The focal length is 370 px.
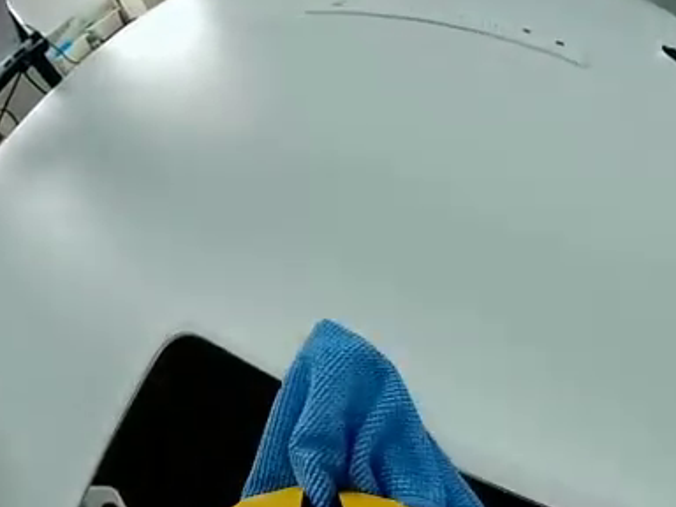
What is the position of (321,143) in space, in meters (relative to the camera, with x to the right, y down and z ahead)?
(-0.009, -0.071, 0.232)

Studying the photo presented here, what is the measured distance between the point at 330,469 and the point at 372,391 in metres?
0.030

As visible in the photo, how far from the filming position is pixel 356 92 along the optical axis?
260mm

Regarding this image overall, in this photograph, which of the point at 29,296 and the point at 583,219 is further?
the point at 29,296

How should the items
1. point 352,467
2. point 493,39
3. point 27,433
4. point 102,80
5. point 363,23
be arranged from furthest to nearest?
point 102,80, point 363,23, point 493,39, point 27,433, point 352,467

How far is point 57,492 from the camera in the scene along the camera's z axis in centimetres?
12.9

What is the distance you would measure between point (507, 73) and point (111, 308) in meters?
0.341

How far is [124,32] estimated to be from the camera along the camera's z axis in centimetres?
55.6

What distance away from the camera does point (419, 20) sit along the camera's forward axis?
335 millimetres

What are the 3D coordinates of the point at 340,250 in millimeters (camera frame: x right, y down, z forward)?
(1, -1, 184)

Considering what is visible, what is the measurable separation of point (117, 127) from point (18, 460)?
0.307 metres

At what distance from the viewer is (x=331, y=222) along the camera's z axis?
19.5 cm

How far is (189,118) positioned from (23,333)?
0.705 ft

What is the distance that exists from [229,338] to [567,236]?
0.597 feet

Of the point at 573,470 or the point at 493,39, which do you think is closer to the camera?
the point at 573,470

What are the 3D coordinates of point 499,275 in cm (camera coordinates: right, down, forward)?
(7.7, 0.8, 16.5)

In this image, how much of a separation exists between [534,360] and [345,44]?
0.305 metres

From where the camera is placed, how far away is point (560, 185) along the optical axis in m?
0.192

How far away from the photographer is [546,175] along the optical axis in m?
0.197

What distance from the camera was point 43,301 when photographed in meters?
0.203

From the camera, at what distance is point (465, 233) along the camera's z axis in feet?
0.593

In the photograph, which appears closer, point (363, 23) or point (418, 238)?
point (418, 238)

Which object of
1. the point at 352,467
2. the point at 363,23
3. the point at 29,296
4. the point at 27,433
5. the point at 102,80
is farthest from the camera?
the point at 102,80
